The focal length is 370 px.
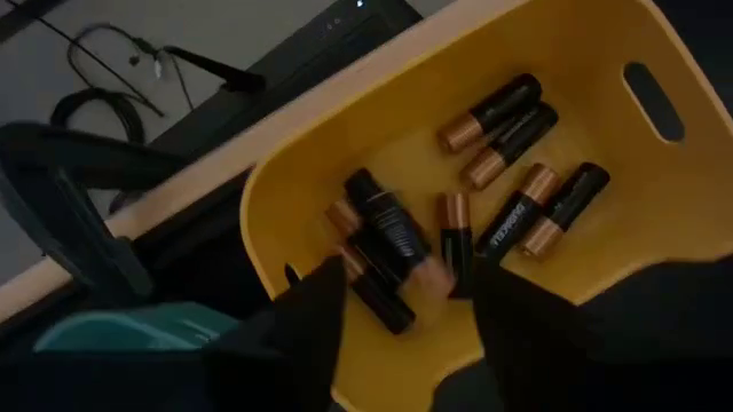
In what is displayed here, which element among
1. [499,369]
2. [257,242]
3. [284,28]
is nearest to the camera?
[499,369]

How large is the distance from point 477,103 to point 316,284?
12.2cm

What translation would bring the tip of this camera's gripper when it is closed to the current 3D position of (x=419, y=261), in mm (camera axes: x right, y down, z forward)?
(12, 4, 53)

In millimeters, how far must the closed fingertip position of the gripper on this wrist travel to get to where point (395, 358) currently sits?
60

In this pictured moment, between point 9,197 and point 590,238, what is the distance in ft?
0.785

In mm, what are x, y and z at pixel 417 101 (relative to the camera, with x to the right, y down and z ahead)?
(19, -42, 145)

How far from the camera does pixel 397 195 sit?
0.174m

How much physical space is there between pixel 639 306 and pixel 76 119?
4.597 ft

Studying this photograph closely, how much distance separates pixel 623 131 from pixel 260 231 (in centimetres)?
14.5

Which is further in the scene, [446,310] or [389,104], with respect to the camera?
[446,310]

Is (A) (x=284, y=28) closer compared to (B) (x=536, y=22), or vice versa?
(B) (x=536, y=22)

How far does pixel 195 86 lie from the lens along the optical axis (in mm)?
1069

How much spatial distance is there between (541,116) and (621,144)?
3.3cm

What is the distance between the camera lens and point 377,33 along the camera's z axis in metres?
0.512

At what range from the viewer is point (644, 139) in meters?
0.140

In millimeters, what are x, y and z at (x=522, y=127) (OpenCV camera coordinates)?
(68, -36, 164)

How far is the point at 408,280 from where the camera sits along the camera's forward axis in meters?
0.169

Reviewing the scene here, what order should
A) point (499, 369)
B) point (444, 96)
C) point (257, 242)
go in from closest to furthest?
point (499, 369), point (257, 242), point (444, 96)

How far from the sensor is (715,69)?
17.0 centimetres

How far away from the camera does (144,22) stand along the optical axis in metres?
1.084

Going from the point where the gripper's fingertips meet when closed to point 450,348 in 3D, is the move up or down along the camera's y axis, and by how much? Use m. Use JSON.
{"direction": "down", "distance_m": 0.039}

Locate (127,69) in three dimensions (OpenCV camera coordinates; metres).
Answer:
(-0.716, -0.416, 1.087)

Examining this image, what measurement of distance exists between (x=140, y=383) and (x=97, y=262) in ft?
0.494

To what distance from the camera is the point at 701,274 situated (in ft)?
0.554

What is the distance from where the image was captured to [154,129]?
3.538ft

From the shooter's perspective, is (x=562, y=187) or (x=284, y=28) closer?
(x=562, y=187)

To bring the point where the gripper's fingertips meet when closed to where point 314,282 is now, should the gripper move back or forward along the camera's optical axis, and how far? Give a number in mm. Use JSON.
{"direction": "back", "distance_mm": 24}
